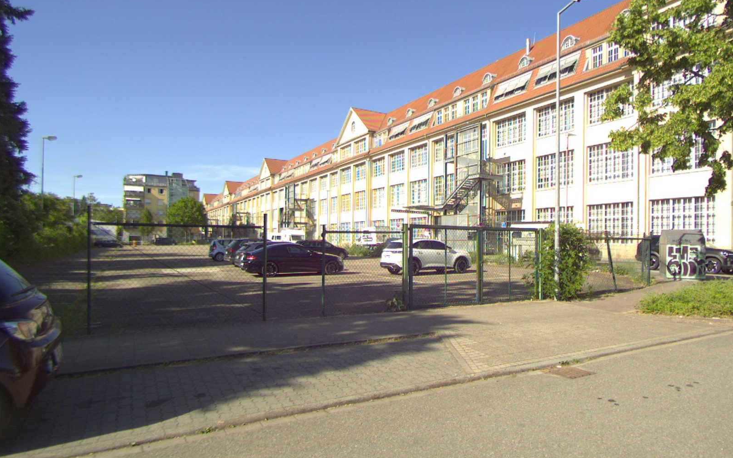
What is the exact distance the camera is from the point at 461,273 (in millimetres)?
19081

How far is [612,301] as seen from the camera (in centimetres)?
1044

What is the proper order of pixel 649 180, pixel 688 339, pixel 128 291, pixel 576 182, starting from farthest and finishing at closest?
pixel 576 182 > pixel 649 180 > pixel 128 291 > pixel 688 339

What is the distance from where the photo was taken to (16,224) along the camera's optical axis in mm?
25817

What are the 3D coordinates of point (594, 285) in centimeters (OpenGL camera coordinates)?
(702, -169, -1350)

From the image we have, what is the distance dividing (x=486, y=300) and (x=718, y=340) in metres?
4.61

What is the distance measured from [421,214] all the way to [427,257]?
44.7m

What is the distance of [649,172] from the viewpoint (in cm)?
3520

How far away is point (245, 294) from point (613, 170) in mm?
36718

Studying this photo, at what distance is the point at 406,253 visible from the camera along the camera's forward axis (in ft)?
31.1

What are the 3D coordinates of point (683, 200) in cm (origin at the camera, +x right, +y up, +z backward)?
(2425, 212, -3324)

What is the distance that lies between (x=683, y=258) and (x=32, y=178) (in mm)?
37897

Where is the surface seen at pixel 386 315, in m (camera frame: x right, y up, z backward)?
(0.38, -1.56, -8.39)

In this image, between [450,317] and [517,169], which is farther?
[517,169]

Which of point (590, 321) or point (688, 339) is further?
point (590, 321)

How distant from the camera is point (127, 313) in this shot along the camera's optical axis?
9.77 meters

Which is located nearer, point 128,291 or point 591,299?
point 591,299

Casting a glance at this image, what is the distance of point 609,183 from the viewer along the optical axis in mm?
38704

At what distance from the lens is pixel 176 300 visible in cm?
1193

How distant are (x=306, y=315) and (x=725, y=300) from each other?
8660mm

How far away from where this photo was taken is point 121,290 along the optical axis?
14242 mm

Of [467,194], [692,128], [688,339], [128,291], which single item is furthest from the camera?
[467,194]

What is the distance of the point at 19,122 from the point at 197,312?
2435cm
